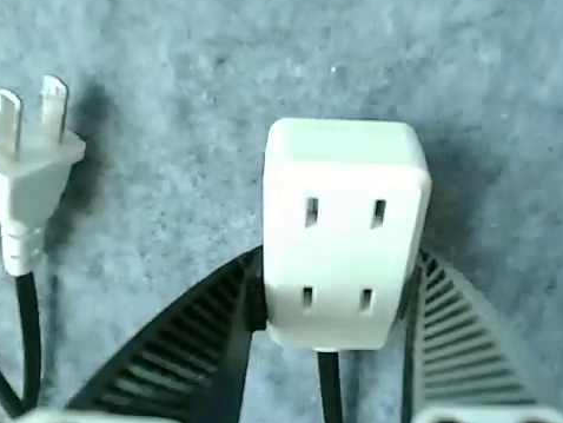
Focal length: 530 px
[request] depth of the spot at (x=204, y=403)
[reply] The camera is 86 millimeters from the spot at (x=204, y=403).
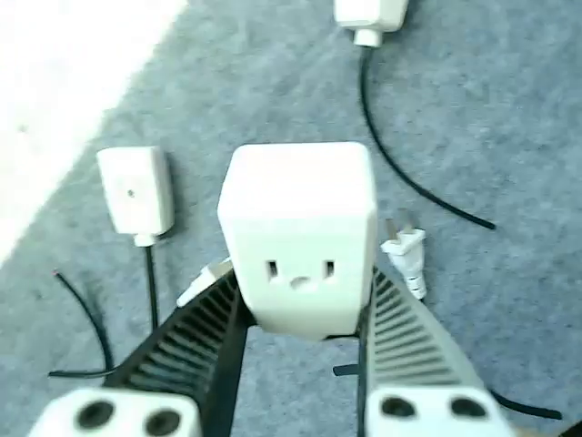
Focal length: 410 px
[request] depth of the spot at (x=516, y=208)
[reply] The camera is 225 millimeters from the spot at (x=516, y=208).
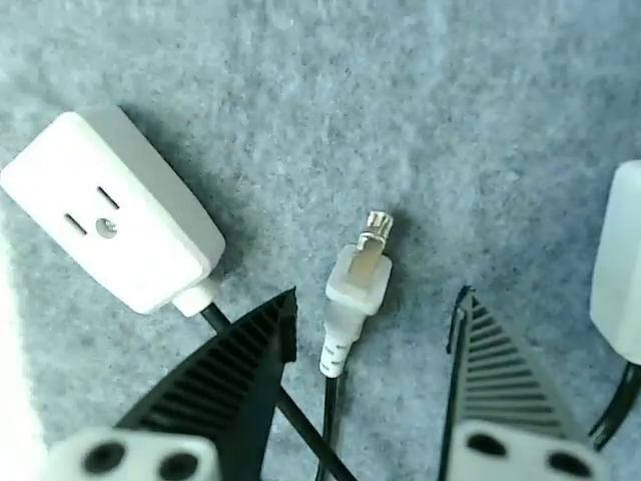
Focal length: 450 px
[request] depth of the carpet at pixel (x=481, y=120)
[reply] The camera is 113 millimeters from the carpet at pixel (x=481, y=120).
